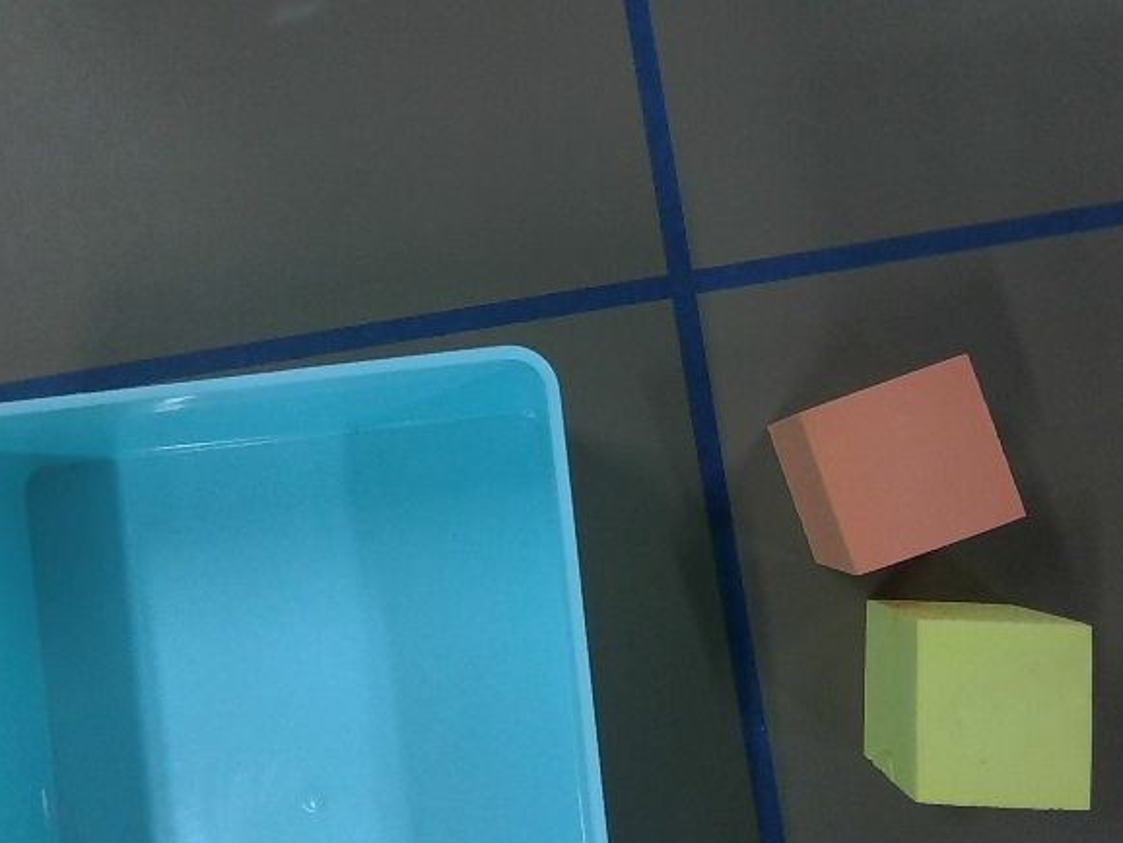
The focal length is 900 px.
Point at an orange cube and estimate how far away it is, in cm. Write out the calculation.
Position in the image: (896, 471)
Opposite edges: (797, 505), (995, 435)
Size in pixels = √((995 − 797)² + (505 − 435)²) = 210 px
Physical size ≈ 7.5 cm
Depth = focal length × physical size / size in pixels = 900 × 7.5 / 210 = 32.1 cm
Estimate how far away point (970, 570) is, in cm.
37.1
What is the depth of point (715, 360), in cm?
37.6
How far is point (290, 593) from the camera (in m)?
0.380
